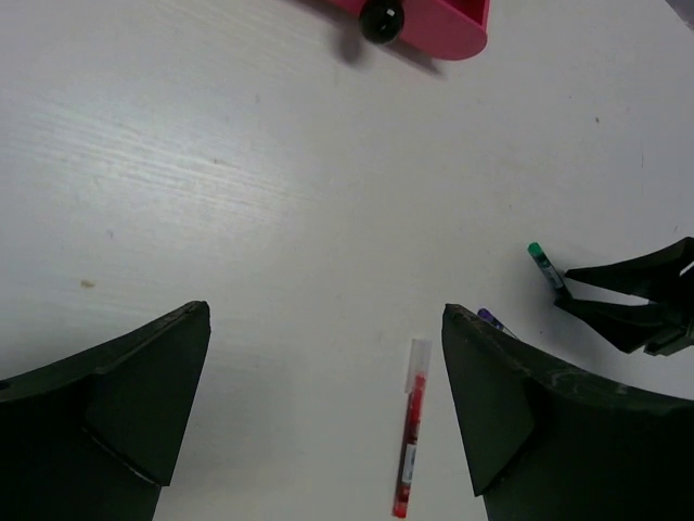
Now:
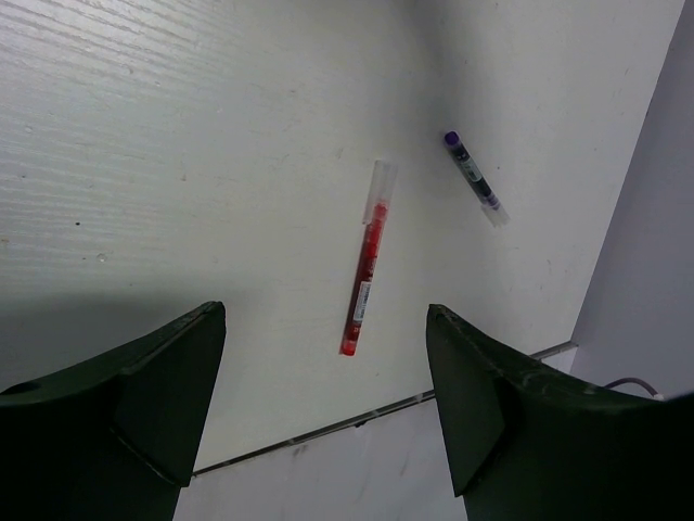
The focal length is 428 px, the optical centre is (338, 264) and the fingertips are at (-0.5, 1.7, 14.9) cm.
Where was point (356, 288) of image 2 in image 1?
[403, 451]
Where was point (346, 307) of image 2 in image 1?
[395, 471]
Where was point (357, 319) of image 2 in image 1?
[406, 481]
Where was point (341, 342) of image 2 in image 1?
[393, 504]
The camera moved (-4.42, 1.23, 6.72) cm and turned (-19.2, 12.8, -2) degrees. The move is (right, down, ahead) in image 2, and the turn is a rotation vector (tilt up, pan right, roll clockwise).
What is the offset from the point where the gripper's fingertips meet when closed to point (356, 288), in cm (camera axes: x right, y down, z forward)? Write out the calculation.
In image 1: (403, 451)
Lens distortion: small
With the camera's turn undone = (403, 451) rotated by (19.2, -12.8, 2) degrees = (301, 296)
Parallax in x = 301 − 356 = -55 px
Pixels from centre = 301 − 338 = -37 px
Depth = (focal length × move right − pixels from centre × move ahead) ÷ parallax = (428 × (-4.42) − (-37) × 6.72) ÷ (-55) = (-1891.76 − (-248.64)) ÷ (-55) = -1643.12 ÷ (-55) = 29.9 cm
Right of the camera = (x − centre x) × depth ÷ focal length = (356 − 338) × 29.9 ÷ 428 = 1.3 cm
Down from the camera = (y − centre y) × depth ÷ focal length = (288 − 264) × 29.9 ÷ 428 = 1.7 cm
Offset = (right, down, depth) − fingertips = (1.3, 1.7, 29.9) − (-0.5, 1.7, 14.9) = (1.8, 0.0, 15.0) cm
Would closing now pinch that exact spot? no
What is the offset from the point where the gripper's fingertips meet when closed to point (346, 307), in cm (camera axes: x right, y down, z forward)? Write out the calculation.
In image 1: (395, 471)
Lens distortion: small
With the camera's turn undone = (395, 471) rotated by (19.2, -12.8, 2) degrees = (293, 313)
Parallax in x = 293 − 346 = -53 px
Pixels from centre = 293 − 338 = -45 px
Depth = (focal length × move right − pixels from centre × move ahead) ÷ parallax = (428 × (-4.42) − (-45) × 6.72) ÷ (-53) = (-1891.76 − (-302.4)) ÷ (-53) = -1589.36 ÷ (-53) = 30.0 cm
Right of the camera = (x − centre x) × depth ÷ focal length = (346 − 338) × 30.0 ÷ 428 = 0.6 cm
Down from the camera = (y − centre y) × depth ÷ focal length = (307 − 264) × 30.0 ÷ 428 = 3.0 cm
Offset = (right, down, depth) − fingertips = (0.6, 3.0, 30.0) − (-0.5, 1.7, 14.9) = (1.1, 1.3, 15.1) cm
Would closing now pinch that exact spot? no
